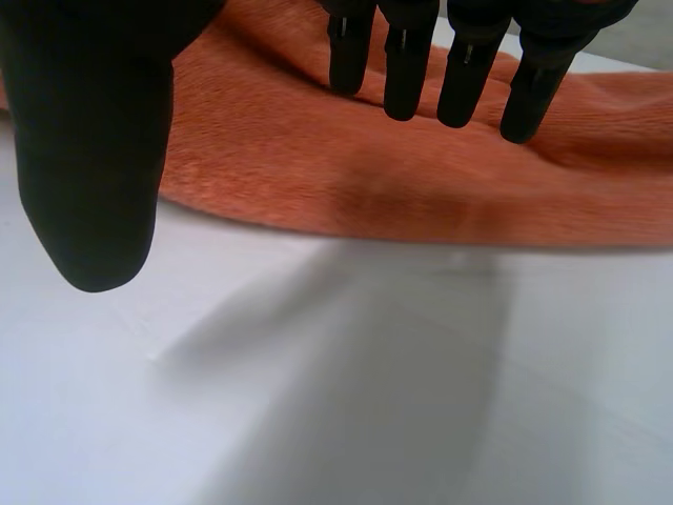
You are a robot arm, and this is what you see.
Does pixel (274, 287) appear deeper in the image than pixel (123, 488)? Return a boolean.
true
Determine whether pixel (291, 260) is positioned at a distance of less than 100 millimeters from the camera. Return a boolean.
false
how far is it pixel (402, 160) to pixel (123, 488)
A rough figure will do.
~190 millimeters
Tell me how far it is between pixel (94, 484) and pixel (291, 260). A rough figure will do.
~105 millimeters
Checking: how far is pixel (94, 484) from my camera right now? A rough figure will do.
~125 millimeters
Give the depth of pixel (402, 160) relative to the camera. A rough figure will do.
~229 millimeters
